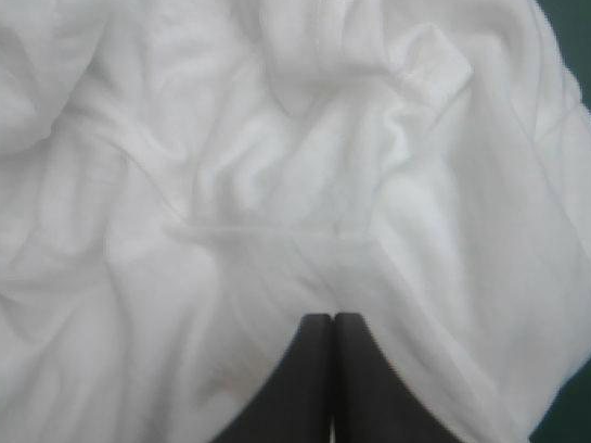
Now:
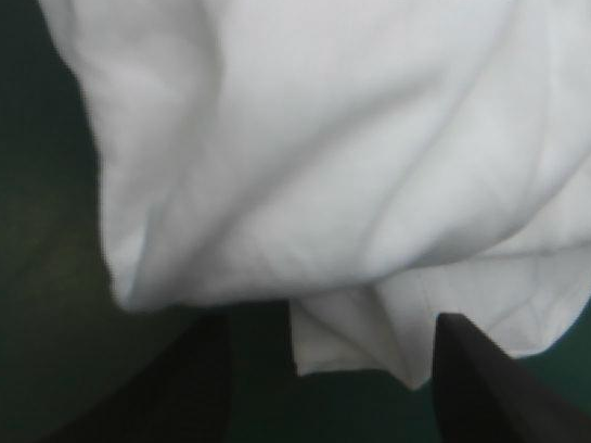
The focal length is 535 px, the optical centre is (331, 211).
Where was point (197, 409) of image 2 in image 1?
on the gripper
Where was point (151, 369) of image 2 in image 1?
on the gripper
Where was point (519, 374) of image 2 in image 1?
on the gripper
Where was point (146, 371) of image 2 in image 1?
on the gripper
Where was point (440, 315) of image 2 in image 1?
on the gripper
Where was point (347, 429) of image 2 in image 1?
out of view
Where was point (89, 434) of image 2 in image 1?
on the gripper
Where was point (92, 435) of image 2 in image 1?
on the gripper
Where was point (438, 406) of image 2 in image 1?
on the gripper
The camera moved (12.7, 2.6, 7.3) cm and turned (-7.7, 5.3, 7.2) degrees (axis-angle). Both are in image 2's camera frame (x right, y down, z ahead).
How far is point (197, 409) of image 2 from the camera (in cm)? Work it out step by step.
Match in image 1: it moves with the camera, so can't triangulate
Estimated depth ≈ 9.4 cm
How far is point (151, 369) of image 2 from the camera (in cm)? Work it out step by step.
Match in image 1: it moves with the camera, so can't triangulate
Estimated depth ≈ 9.1 cm
